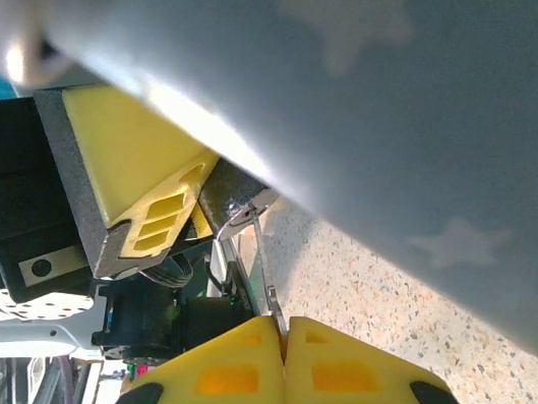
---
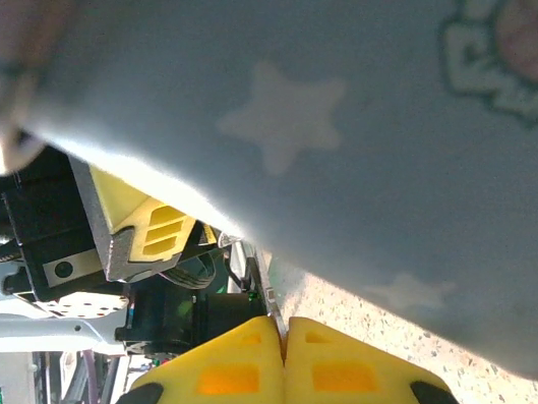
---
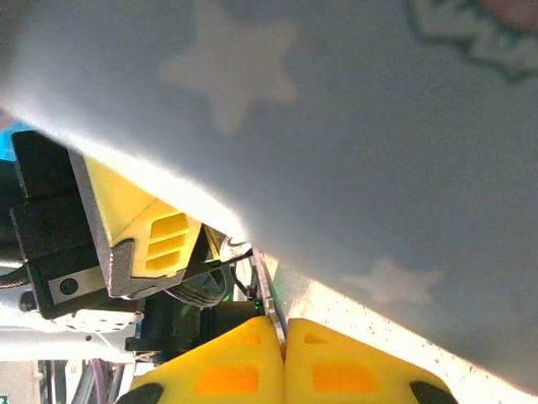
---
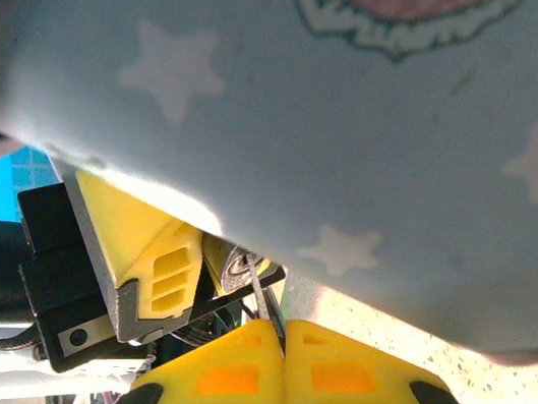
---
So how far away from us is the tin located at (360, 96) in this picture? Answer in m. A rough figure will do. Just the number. 0.04
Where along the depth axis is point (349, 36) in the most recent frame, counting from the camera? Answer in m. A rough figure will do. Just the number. 0.04
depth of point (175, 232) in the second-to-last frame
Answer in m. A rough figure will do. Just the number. 0.10
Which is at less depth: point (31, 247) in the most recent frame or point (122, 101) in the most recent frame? point (122, 101) in the most recent frame
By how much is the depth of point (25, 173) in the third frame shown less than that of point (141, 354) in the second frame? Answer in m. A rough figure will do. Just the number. 0.25
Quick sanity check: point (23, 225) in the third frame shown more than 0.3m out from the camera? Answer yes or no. No.
